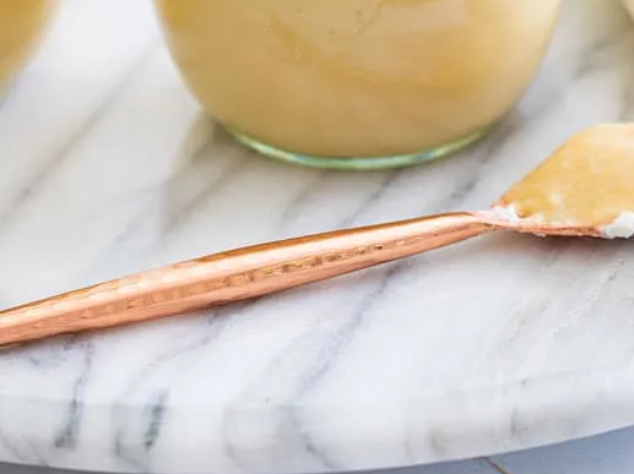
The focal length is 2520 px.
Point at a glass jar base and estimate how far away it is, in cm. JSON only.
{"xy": [355, 162], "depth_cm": 45.6}
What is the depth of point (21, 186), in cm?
45.0
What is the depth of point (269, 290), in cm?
41.8
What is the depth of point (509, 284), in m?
0.422
